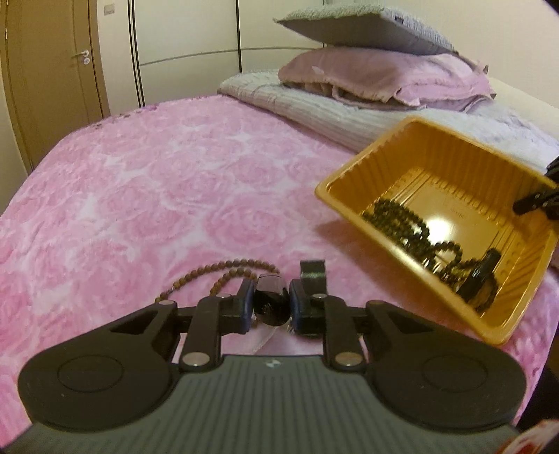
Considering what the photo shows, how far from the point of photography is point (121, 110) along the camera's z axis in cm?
170.8

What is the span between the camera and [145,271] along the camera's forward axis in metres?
0.26

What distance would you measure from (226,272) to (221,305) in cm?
16.8

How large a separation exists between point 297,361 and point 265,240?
0.25m

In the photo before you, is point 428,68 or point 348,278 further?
point 428,68

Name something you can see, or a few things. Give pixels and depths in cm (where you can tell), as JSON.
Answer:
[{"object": "brown bead necklace", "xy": [227, 271]}, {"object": "pink rose bedspread", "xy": [139, 196], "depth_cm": 41.1}, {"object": "door", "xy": [52, 69]}, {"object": "black watch", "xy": [271, 296], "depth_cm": 12.8}]

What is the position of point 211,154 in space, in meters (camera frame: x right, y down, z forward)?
(-0.136, -0.146, 0.549)

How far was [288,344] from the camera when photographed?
0.631ft

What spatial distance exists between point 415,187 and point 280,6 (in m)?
2.38

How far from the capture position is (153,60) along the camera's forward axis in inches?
64.67

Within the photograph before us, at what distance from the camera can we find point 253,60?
1.99 meters

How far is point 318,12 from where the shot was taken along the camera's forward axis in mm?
520

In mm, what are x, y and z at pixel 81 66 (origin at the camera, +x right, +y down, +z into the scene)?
(-1476, -1190, 1323)

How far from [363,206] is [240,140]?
38.0 centimetres

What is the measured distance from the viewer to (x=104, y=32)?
127.8 centimetres

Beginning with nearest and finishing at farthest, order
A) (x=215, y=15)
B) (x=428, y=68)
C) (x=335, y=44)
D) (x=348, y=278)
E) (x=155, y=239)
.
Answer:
(x=348, y=278), (x=155, y=239), (x=428, y=68), (x=335, y=44), (x=215, y=15)

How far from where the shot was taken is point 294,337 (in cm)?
19.8

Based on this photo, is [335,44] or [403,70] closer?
[403,70]
